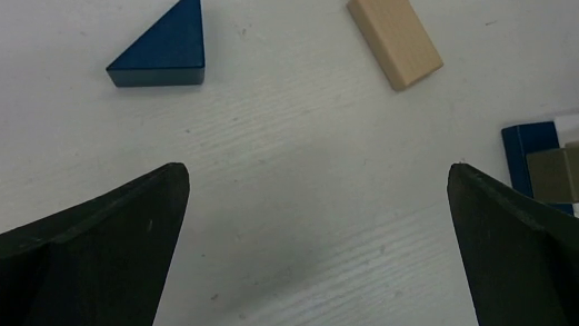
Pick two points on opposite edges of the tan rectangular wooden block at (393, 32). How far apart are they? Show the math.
True size ≈ 3.2 cm
Edge pixels: (370, 46), (418, 19)
Size in pixels = √((418 - 370)² + (46 - 19)²) = 55 px
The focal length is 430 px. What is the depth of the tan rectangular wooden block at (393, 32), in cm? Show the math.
Distance from the camera = focal length × true size / size in pixels = 430 × 3.2 / 55 = 25.0 cm
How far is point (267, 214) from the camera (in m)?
0.221
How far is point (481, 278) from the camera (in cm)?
11.9
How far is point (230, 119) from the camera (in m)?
0.224
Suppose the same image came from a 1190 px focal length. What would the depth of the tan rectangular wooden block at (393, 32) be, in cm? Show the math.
Distance from the camera = focal length × true size / size in pixels = 1190 × 3.2 / 55 = 69.2 cm
